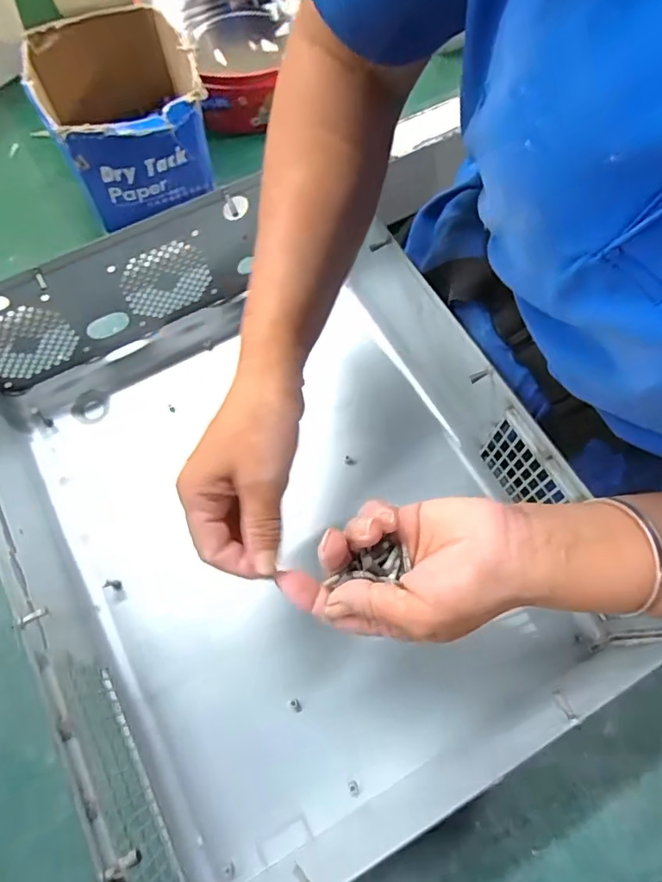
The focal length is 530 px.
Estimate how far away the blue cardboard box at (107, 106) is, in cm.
51.6
